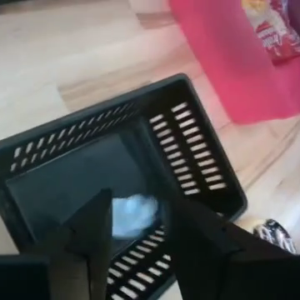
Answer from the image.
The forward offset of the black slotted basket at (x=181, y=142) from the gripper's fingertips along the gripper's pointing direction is 114 millimetres.
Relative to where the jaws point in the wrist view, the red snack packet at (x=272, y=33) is 83 millimetres up.
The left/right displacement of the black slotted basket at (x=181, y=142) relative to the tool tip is 43 millimetres to the right.
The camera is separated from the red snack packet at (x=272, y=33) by 356 millimetres.
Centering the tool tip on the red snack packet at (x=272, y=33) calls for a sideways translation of 198 millimetres to the right.
